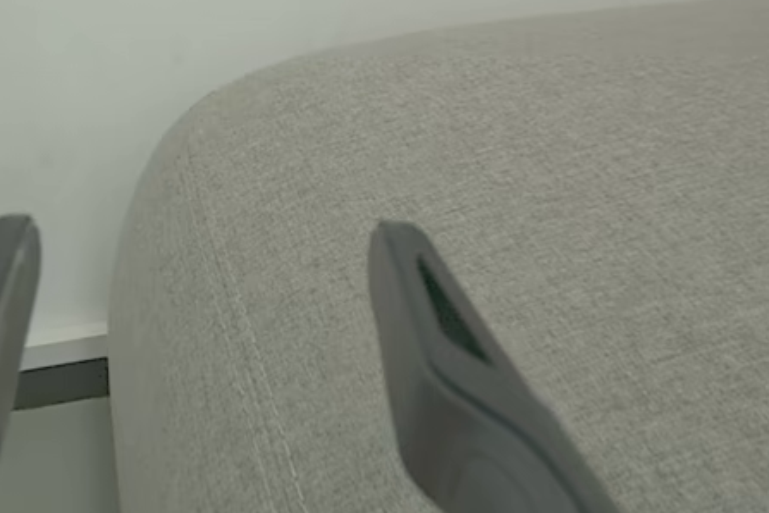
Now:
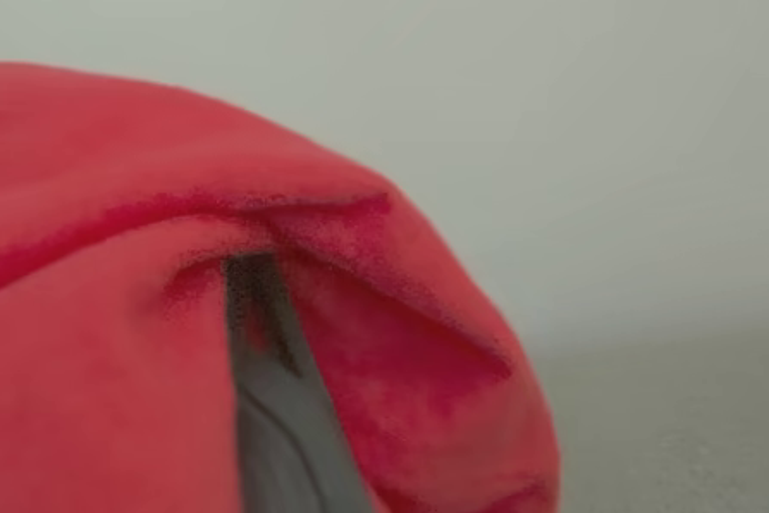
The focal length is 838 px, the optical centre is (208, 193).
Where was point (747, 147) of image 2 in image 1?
out of view
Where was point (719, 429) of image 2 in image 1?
out of view
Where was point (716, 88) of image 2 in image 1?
out of view
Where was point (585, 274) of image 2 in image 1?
out of view
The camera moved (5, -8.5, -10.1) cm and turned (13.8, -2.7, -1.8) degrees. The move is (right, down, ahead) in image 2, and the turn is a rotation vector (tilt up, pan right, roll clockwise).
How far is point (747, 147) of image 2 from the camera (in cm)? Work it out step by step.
Same point in image 1: out of view, so can't triangulate
Estimated depth ≈ 61.6 cm
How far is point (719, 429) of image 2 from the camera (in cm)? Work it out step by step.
Same point in image 1: out of view, so can't triangulate
Estimated depth ≈ 38.5 cm
